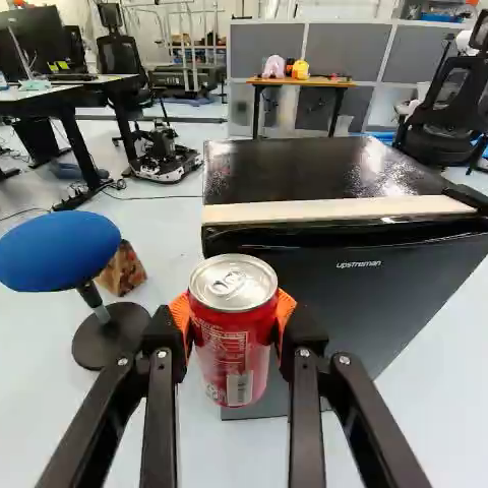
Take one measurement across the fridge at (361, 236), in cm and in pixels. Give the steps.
Real size ≈ 56.7 cm
Edges: (242, 140), (444, 303)
Apparent size = √((444 − 242)² + (303 − 140)²) = 260 px
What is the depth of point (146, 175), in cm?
220.2
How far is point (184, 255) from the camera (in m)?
1.480
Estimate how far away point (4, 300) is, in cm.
123.6
